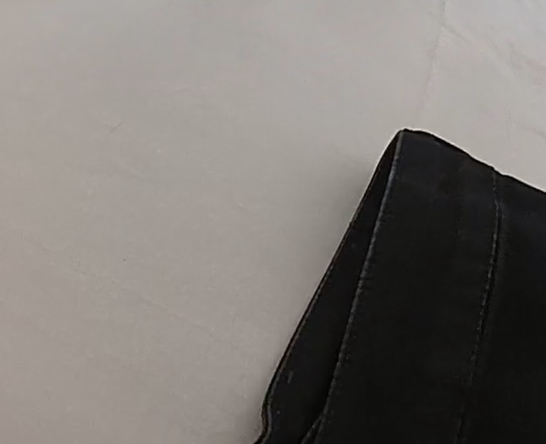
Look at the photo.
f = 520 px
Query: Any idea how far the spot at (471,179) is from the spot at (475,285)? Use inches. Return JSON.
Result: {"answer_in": 2.0}
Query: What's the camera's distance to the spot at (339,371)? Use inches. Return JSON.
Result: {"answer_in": 5.0}
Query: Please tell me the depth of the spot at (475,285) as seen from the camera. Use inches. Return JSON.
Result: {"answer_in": 5.6}
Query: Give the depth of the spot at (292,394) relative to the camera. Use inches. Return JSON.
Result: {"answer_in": 5.0}
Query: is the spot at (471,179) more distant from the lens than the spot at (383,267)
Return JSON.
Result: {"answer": true}
